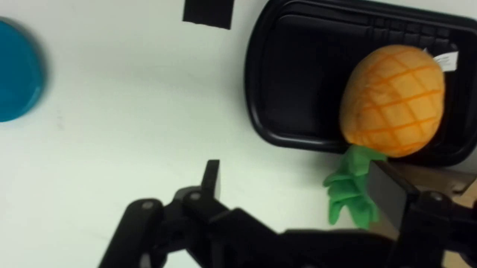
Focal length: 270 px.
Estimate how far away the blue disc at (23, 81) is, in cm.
27.0
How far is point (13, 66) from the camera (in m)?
0.262
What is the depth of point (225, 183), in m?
0.294
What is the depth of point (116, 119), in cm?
28.2
